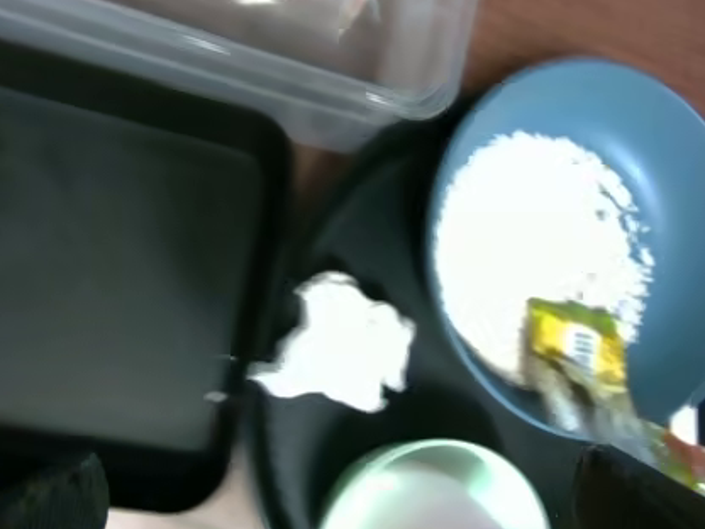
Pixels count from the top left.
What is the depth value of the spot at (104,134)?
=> It's roughly 0.276 m from the lens.
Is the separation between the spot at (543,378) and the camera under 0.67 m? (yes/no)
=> Yes
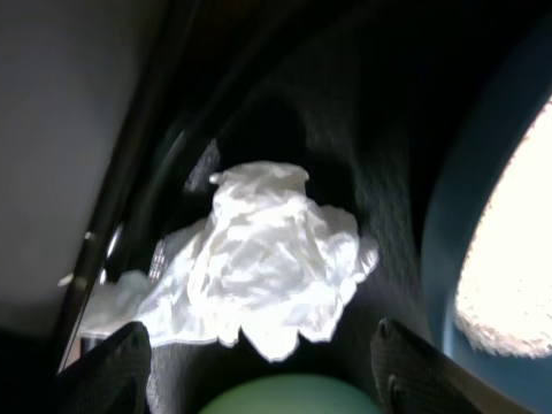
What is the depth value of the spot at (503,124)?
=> It's roughly 0.090 m from the lens.
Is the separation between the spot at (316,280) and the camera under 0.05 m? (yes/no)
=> No
